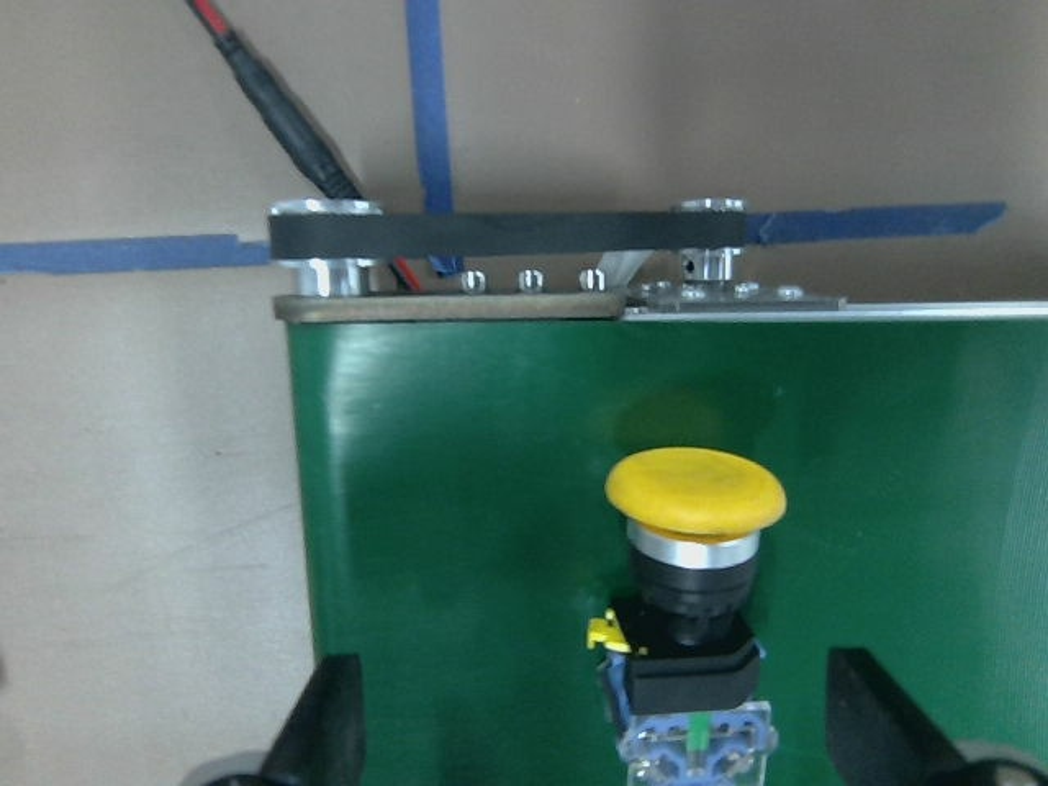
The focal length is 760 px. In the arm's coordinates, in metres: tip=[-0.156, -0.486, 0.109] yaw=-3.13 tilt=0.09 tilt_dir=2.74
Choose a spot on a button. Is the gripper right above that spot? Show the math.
Button: pixel (691, 623)
Going straight down, the gripper lands at: (567, 603)
Offset right in the image: about 0.026 m
Offset up in the image: about 0.003 m
Image right, in the arm's axes = (cos(yaw), sin(yaw)) = (cos(-3.13), sin(-3.13)) = (-1.000, -0.012)
Image up, in the arm's axes = (-sin(yaw), cos(yaw)) = (0.012, -1.000)
Move = offset right * image right + offset up * image up = 0.026 * (-1.000, -0.012) + 0.003 * (0.012, -1.000) = (-0.026, -0.003) m
New position = tip + move = (-0.156, -0.486) + (-0.026, -0.003) = (-0.182, -0.489) m
Length of the move = sqrt((-0.026)^2 + (-0.003)^2) = 0.026 m
Lined up (within 0.02 m)? 0.026 >= 0.02, so no
